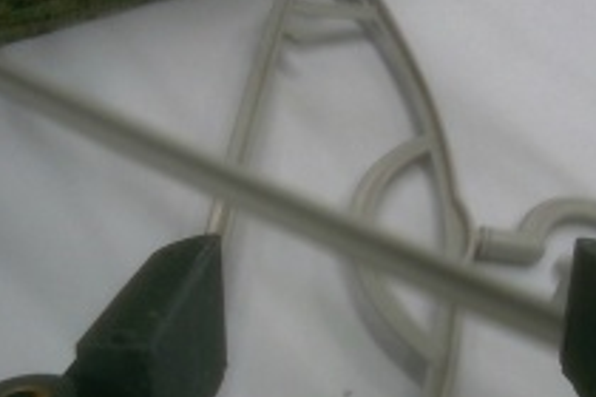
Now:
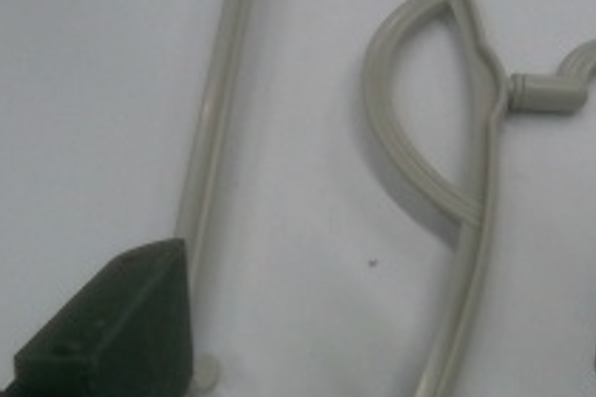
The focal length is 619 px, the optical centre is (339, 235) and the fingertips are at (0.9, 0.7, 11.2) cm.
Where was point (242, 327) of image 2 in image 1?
out of view
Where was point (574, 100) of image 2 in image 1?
[533, 254]
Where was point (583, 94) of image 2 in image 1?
[540, 248]
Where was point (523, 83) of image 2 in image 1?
[489, 235]
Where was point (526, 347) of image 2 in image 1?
out of view
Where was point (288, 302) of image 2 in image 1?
out of view
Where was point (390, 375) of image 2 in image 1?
out of view
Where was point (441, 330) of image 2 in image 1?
out of view
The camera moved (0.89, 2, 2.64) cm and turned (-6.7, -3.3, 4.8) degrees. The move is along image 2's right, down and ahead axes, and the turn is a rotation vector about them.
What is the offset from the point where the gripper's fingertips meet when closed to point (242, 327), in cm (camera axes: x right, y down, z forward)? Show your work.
Match in image 1: out of view, so can't triangulate
Estimated depth ≈ 18.3 cm
Right of the camera = (x - centre x) × depth / focal length = (242 - 339) × 18.3 / 619 = -2.9 cm
Down from the camera = (y - centre y) × depth / focal length = (327 - 235) × 18.3 / 619 = 2.7 cm
From the fingertips = (right, down, depth) - fingertips = (-2.9, 2.7, 18.3) - (0.9, 0.7, 11.2) = (-3.8, 2.0, 7.1) cm
Would the fingertips close on that exact spot? no
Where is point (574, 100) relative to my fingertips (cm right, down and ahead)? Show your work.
Match in image 1: (533, 254)
Lens distortion: small
Corrected for the turn = (533, 254) rotated by (6.7, 3.3, -4.8) degrees = (572, 163)
Shift in y = 163 - 100 = 63 px
Pixels from centre = 163 - 235 = -72 px
Depth = (focal length × move down - pixels from centre × move ahead) / shift = (619 × 2 - (-72) × 2.64) / 63 = (1238 - (-190.08)) / 63 = 1428.08 / 63 = 22.7 cm
Right of the camera = (x - centre x) × depth / focal length = (574 - 339) × 22.7 / 619 = 8.6 cm
Down from the camera = (y - centre y) × depth / focal length = (100 - 235) × 22.7 / 619 = -5.0 cm
From the fingertips = (right, down, depth) - fingertips = (8.6, -5.0, 22.7) - (0.9, 0.7, 11.2) = (7.7, -5.7, 11.5) cm
Would the fingertips close on that exact spot? no
